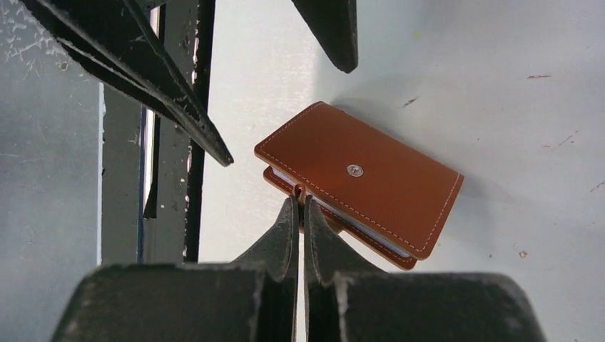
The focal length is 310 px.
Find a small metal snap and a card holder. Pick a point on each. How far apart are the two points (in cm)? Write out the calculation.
Small metal snap: at (354, 169), depth ≈ 16.8 cm
Card holder: at (383, 190), depth ≈ 16.1 cm
Gap across the image ≈ 1.8 cm
Depth gap = 16.8 - 16.1 = 0.7 cm
Straight-line distance = √(gap across the image² + depth gap²) = √(1.8² + 0.7²) = 1.9 cm
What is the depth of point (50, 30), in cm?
10.9
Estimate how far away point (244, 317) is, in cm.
3.0
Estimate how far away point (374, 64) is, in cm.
21.0
